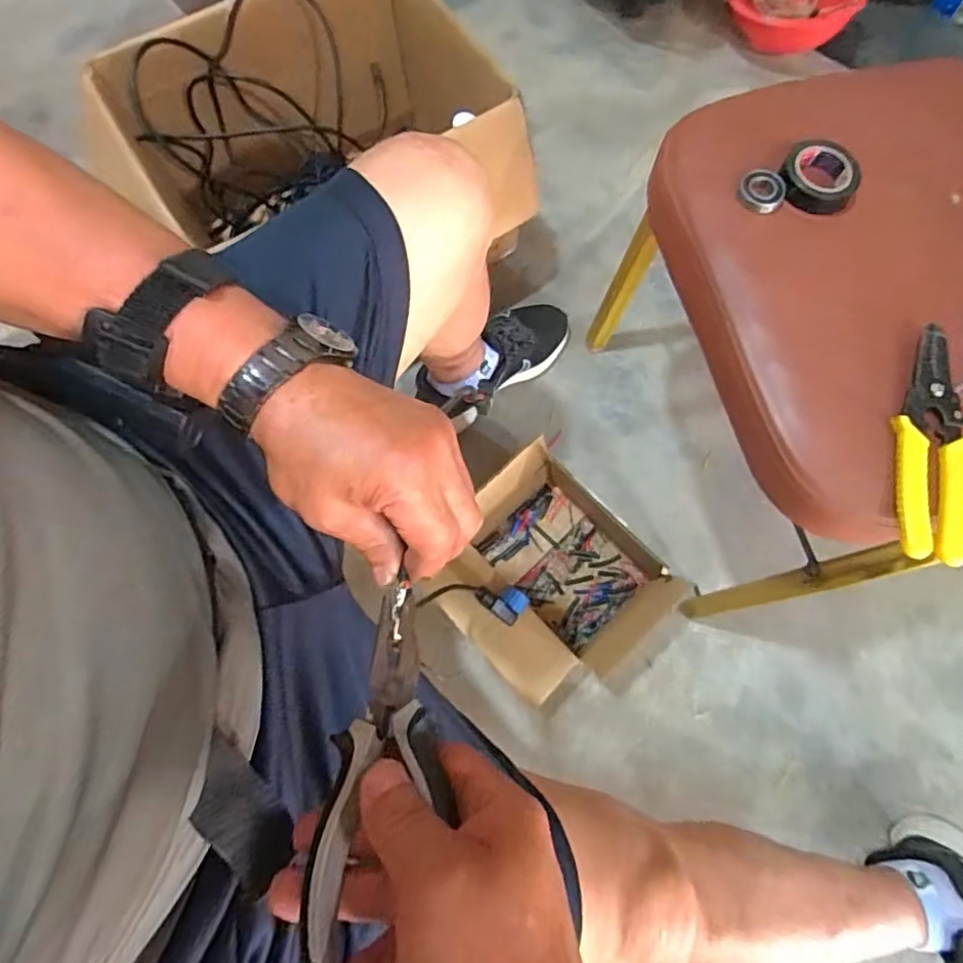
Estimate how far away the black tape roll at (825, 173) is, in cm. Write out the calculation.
Edges: (779, 174), (861, 174)
True size: about 6.4 cm
Size in the image = 861 - 779 = 82 px
Focal length: about 620 px
Depth = focal length * true size / size in the image = 620 * 6.4 / 82 = 48.4 cm
